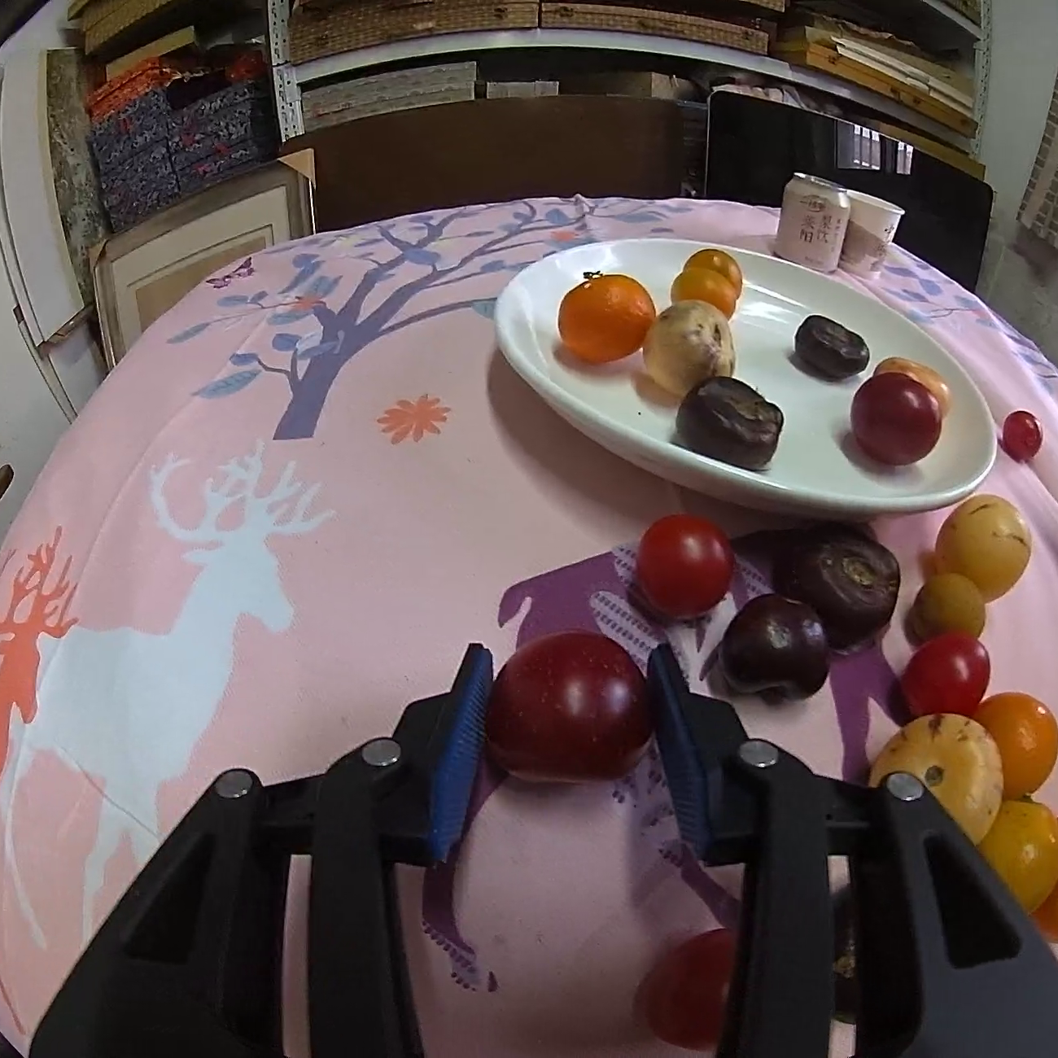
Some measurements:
How far is the tablecloth located at x=249, y=455 from the dark red plum located at x=570, y=706 (millimeters)? Leave out the unit. 196
How far from the camera would you say the dark red plum located at x=570, y=706 is (millimeters)? Leave out the unit. 98
In the real world, how wide is the dark red plum located at x=570, y=706 (millimeters)? Leave out the unit. 36
Tell me the distance from the viewpoint to the tablecloth located at x=249, y=455. Report lengths in millimeters. Leave out the unit. 200
